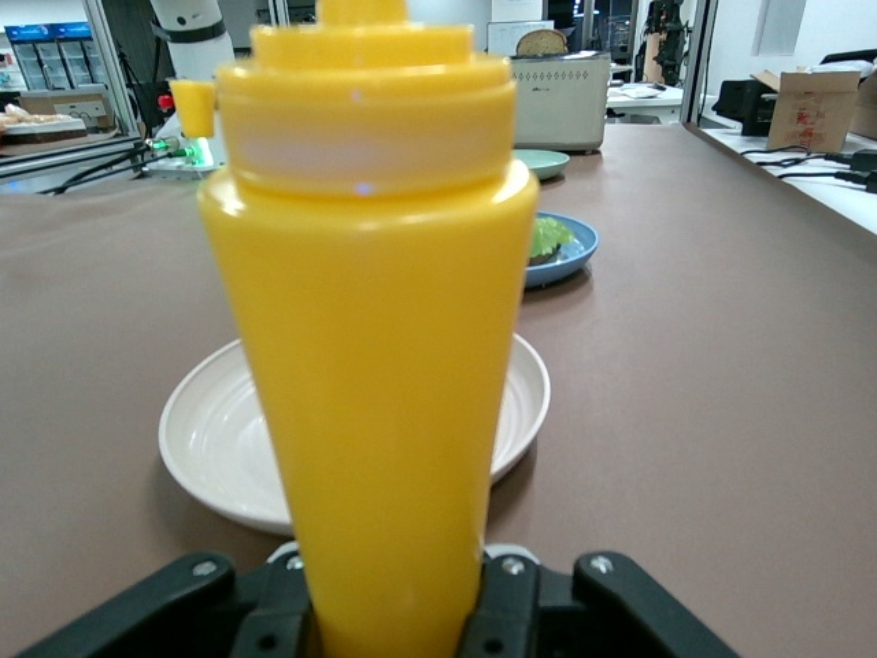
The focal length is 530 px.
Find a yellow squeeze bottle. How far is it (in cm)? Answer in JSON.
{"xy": [370, 209], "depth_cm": 6.2}
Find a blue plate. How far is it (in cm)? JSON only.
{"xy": [573, 254], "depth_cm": 48.5}
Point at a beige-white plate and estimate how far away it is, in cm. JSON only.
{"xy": [214, 442], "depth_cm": 26.9}
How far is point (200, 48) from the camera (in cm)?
87.1
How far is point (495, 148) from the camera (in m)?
0.066
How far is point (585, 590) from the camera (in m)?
0.100
